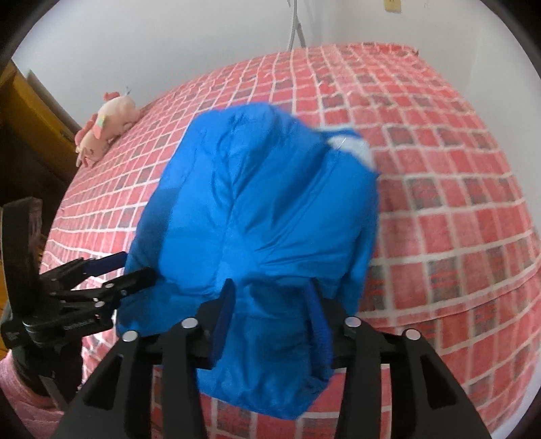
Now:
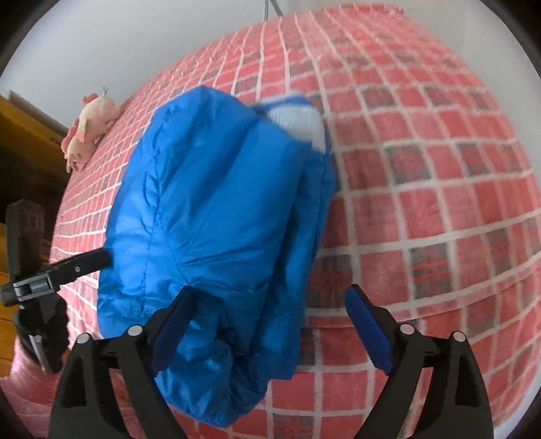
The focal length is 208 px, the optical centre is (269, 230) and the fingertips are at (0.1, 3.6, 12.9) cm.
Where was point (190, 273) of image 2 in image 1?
[274, 271]
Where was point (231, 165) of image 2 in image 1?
[311, 180]
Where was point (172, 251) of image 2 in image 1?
[251, 250]
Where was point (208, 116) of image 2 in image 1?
[280, 131]
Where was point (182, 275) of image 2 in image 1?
[263, 273]
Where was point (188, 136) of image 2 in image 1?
[264, 146]
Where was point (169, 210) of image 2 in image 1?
[248, 212]
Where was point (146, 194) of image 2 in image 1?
[216, 193]
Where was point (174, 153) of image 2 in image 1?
[251, 159]
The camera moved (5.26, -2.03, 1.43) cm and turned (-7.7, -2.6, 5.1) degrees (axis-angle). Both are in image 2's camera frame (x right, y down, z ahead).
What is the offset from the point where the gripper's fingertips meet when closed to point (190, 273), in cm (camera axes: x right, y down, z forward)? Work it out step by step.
In image 1: (274, 271)
Lens distortion: small
Corrected for the turn = (274, 271) rotated by (7.7, 2.6, -5.1) degrees = (286, 242)
Parallax in x = 286 - 190 = 96 px
Pixels from centre = 286 - 269 = 17 px
Depth = (focal length * move right - pixels from centre * move ahead) / parallax = (208 * 5.26 - 17 * 1.43) / 96 = (1094.08 - 24.31) / 96 = 1069.77 / 96 = 11.1 cm
Right of the camera ~ -4.5 cm
Down from the camera ~ 2.5 cm
Offset = (right, down, depth) - fingertips = (-4.5, 2.5, 11.1) - (0.1, 3.6, 12.9) = (-4.6, -1.1, -1.8) cm
Between the fingers? maybe
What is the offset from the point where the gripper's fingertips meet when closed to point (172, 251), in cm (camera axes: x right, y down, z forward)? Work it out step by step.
In image 1: (251, 250)
Lens distortion: too large to triangulate
Depth by eye ~ 12.5 cm
Right of the camera ~ -6.4 cm
Down from the camera ~ 1.4 cm
Offset = (right, down, depth) - fingertips = (-6.4, 1.4, 12.5) - (0.1, 3.6, 12.9) = (-6.5, -2.2, -0.4) cm
Between the fingers? no
